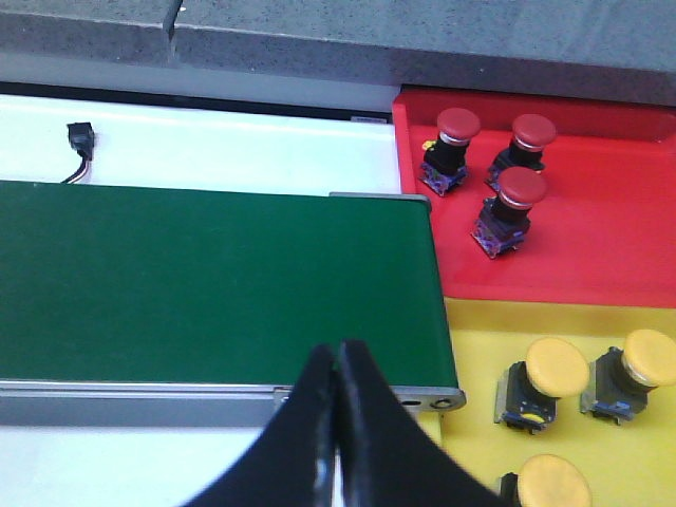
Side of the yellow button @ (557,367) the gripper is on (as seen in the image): left
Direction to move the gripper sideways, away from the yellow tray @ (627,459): left.
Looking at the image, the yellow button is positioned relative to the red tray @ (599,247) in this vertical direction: down.
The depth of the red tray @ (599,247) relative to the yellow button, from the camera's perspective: farther.
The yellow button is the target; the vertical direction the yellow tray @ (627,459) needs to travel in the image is up.
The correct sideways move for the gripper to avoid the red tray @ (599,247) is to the left.
